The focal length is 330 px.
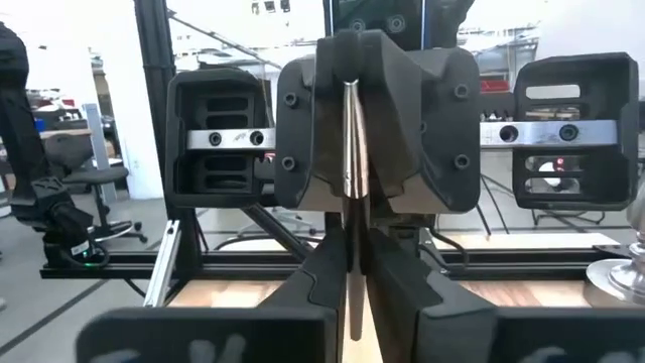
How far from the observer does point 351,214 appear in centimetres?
9.9

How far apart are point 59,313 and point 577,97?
8.540 feet

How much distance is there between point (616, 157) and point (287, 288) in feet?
0.436

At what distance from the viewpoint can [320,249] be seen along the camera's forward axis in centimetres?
8.7

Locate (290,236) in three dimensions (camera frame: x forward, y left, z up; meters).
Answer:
(0.521, 0.052, -0.085)

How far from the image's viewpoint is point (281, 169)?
0.402ft

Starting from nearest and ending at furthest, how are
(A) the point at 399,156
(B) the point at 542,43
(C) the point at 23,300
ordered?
(A) the point at 399,156 < (B) the point at 542,43 < (C) the point at 23,300

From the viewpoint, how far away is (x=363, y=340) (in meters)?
0.386

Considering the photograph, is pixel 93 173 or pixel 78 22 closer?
pixel 93 173

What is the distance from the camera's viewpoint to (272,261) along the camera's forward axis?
0.570 m

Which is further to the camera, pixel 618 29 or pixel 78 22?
pixel 78 22

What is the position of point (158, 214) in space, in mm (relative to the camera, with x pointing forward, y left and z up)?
(3607, 1827, -348)

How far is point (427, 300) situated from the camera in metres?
0.061

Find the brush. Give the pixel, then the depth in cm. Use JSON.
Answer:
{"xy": [351, 182], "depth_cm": 9.8}

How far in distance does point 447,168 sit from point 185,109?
0.121 meters

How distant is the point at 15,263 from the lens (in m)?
2.627

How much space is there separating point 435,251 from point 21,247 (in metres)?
3.782

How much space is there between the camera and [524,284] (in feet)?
1.568
